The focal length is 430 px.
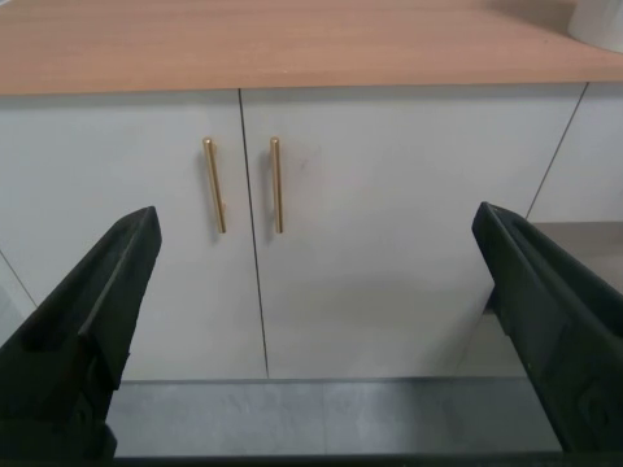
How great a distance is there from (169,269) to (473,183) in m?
0.394

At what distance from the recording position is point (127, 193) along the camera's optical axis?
0.478 m

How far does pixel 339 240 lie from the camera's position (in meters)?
0.535

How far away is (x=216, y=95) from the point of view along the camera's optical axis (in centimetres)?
40.6

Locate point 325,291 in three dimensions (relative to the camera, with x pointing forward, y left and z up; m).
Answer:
(0.599, -0.019, -0.082)

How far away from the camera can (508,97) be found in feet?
1.379

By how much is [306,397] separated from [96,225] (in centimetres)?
58.2

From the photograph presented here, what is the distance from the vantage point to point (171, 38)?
45.1cm

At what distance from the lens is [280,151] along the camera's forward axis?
0.447 metres

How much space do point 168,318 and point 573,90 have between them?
59.0 centimetres

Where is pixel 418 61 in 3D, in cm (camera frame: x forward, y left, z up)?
(40.2, -10.0, 16.1)

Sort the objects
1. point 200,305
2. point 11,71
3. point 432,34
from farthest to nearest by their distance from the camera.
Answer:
point 200,305 > point 432,34 > point 11,71

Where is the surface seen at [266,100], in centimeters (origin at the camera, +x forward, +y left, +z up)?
(41.0, 4.4, 12.9)

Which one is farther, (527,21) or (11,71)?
(527,21)

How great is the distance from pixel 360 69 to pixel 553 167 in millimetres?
255

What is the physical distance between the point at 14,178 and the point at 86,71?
0.575 feet

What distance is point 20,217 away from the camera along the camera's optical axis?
1.626 ft

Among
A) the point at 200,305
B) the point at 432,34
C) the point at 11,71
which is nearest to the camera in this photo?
the point at 11,71

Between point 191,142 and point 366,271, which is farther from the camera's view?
point 366,271

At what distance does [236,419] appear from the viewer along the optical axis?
0.854 meters

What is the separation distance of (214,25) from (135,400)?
75.3cm

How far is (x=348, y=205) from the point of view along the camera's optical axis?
50.0 centimetres

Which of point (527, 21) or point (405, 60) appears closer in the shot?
point (405, 60)
